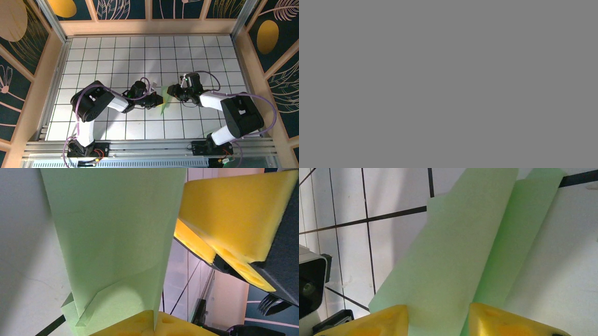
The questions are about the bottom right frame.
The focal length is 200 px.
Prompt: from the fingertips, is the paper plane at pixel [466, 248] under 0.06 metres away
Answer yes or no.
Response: yes

